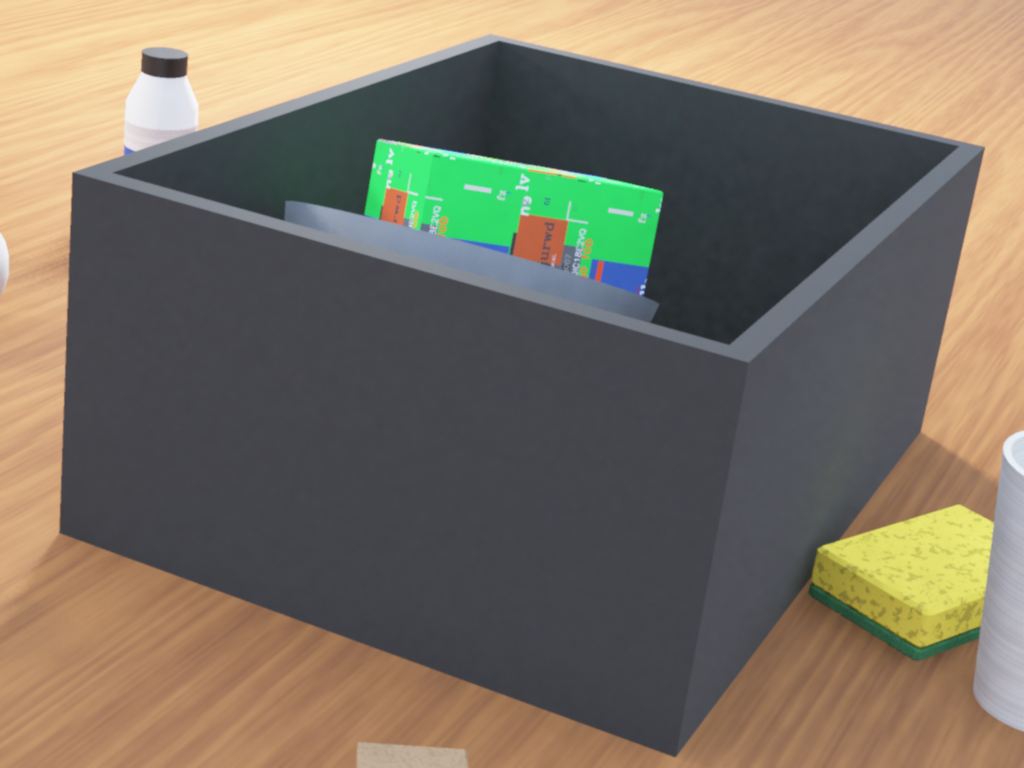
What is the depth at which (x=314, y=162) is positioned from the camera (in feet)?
3.14

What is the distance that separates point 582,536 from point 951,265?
0.38m

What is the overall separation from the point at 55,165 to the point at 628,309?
0.63 meters

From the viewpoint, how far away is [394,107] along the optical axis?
1.02 m

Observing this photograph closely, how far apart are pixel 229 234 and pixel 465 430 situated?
0.13 m

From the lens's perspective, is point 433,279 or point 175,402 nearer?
point 433,279

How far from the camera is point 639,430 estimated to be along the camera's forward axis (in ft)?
2.35

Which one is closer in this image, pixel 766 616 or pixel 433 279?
pixel 433 279

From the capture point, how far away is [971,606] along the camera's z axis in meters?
0.86

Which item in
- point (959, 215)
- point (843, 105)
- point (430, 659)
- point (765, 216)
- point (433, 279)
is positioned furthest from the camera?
point (843, 105)

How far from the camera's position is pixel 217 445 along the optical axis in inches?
31.72

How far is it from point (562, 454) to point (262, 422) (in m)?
0.14

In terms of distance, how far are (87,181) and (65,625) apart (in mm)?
184

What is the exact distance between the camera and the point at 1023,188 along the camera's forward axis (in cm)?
162.1

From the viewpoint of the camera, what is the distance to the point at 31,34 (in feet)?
5.53

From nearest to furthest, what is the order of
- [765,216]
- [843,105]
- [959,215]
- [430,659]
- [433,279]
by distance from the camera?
[433,279] → [430,659] → [959,215] → [765,216] → [843,105]

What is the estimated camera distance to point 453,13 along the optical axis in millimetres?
1984

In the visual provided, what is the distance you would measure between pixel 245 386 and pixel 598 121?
1.281ft

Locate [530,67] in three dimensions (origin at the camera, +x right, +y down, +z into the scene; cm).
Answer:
(1.1, -18.6, 111.9)

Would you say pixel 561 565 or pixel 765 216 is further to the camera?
pixel 765 216

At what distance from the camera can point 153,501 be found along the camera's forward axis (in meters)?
0.83

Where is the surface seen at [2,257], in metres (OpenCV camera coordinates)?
(-0.278, -0.069, 1.040)

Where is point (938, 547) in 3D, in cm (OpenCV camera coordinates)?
(20.1, 7.7, 89.9)
